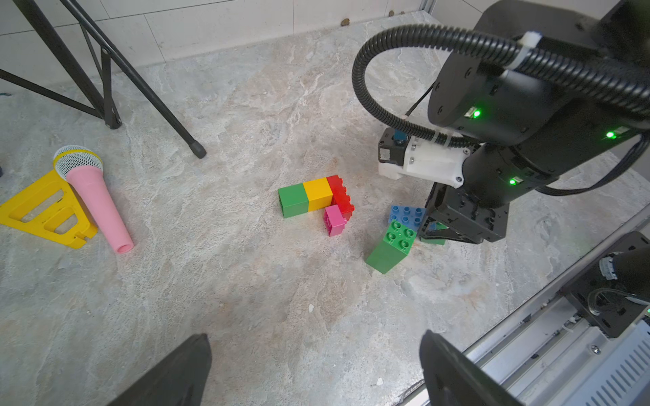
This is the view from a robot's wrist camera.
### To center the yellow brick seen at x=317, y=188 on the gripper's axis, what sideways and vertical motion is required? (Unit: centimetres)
Right by 0.2 cm / down by 3.2 cm

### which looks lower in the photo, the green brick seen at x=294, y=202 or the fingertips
The fingertips

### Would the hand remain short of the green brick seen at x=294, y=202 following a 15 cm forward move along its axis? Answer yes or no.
Yes

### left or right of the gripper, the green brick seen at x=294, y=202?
Left

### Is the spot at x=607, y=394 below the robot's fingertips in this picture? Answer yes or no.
Yes

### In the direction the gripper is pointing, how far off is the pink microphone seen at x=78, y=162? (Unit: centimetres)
Roughly 24.7 cm

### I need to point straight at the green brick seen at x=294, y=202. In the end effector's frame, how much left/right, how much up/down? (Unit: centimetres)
Left by 3.0 cm / down by 4.4 cm

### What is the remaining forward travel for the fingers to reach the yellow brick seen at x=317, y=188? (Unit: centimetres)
Roughly 25.2 cm

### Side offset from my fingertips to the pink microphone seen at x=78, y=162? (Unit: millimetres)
Left by 328 mm

